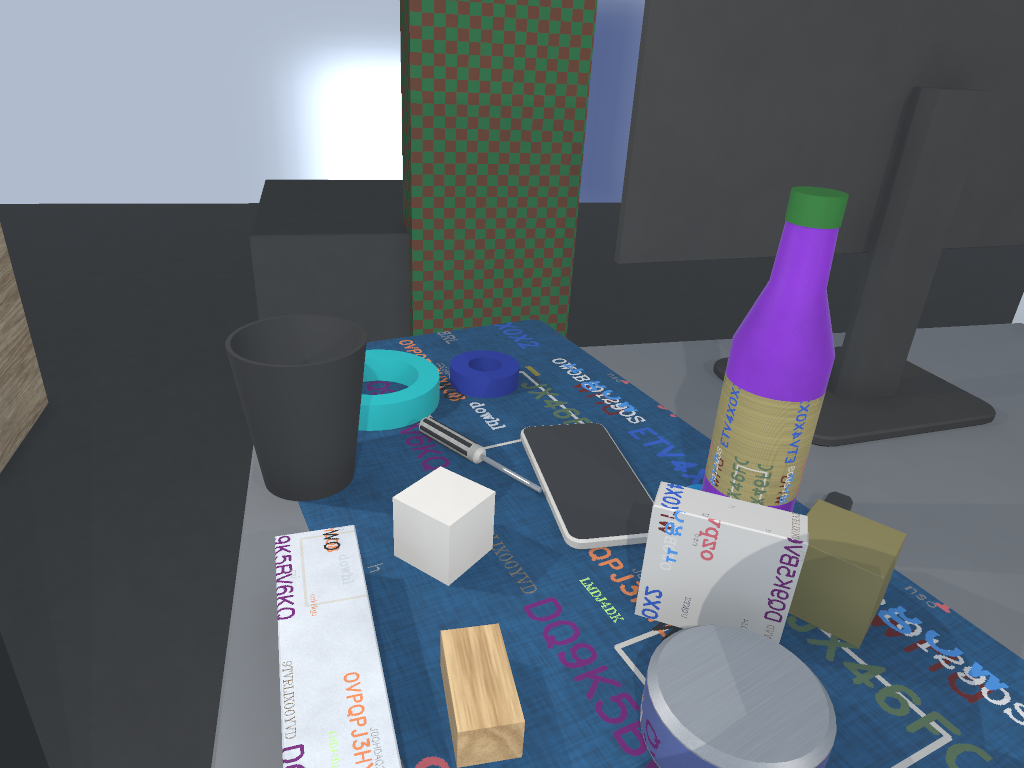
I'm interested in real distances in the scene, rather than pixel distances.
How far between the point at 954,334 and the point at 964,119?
1.261 feet

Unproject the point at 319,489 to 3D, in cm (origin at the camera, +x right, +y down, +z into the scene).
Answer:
(-13.4, 7.4, 49.5)

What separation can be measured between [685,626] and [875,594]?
4.05 inches

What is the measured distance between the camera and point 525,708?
1.161 ft

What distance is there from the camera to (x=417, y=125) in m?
1.619

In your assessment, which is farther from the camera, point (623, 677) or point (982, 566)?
point (982, 566)

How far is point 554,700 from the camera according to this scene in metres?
0.359

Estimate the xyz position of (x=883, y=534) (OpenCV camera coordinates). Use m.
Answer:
(0.216, 0.087, 0.413)

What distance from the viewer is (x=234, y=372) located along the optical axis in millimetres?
459

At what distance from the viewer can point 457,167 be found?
1.683 meters

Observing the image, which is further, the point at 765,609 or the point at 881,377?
the point at 881,377

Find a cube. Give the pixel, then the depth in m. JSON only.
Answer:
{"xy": [844, 571], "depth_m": 0.392}

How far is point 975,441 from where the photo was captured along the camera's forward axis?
0.626 m

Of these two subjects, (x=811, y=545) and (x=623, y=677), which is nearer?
(x=623, y=677)

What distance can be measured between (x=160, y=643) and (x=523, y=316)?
1.115m

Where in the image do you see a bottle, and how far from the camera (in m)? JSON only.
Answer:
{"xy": [779, 363], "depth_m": 0.410}

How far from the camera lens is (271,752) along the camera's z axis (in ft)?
1.069

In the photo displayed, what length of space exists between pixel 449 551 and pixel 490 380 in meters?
0.249

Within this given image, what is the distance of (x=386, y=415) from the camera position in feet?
1.920
